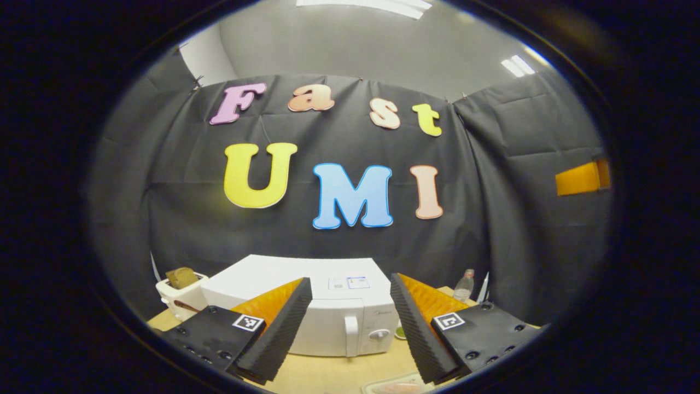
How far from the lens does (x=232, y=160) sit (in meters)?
0.671

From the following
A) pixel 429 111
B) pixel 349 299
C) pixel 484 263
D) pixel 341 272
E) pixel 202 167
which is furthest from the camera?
pixel 429 111

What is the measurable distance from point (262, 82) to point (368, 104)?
755mm

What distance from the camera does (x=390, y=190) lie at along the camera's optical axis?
0.843 metres

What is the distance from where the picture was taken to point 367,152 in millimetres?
860

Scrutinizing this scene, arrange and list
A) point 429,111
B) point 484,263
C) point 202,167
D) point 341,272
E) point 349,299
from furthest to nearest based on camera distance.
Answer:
point 429,111, point 484,263, point 202,167, point 341,272, point 349,299

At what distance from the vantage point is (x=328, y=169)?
78.6 centimetres

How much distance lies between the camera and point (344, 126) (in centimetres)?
86.4

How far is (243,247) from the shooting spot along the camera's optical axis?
61.6 cm

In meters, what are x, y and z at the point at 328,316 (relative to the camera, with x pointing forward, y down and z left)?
(0.269, 0.258, 0.042)

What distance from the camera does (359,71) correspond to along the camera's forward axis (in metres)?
1.128

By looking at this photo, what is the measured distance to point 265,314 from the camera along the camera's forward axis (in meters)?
0.077

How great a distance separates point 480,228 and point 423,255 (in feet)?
1.424

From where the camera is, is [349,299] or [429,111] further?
[429,111]

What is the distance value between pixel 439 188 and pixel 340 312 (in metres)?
0.895

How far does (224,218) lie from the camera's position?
61.1cm

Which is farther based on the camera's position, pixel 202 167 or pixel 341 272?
pixel 202 167

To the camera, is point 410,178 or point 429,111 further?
point 429,111

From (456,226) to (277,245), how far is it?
3.063 ft

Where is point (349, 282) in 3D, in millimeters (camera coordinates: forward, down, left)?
(382, 227, 3)

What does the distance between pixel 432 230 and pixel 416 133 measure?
0.674 meters

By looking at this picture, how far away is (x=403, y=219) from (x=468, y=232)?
0.451 meters

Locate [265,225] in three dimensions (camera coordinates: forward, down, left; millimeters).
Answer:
(669, 122, 358)
